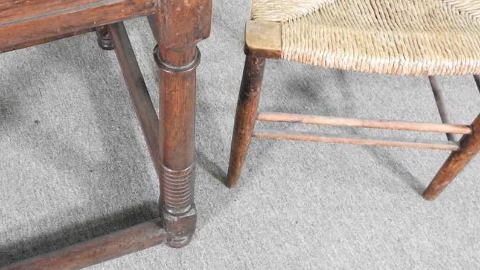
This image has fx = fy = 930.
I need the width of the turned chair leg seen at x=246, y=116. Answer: Around 4 cm.
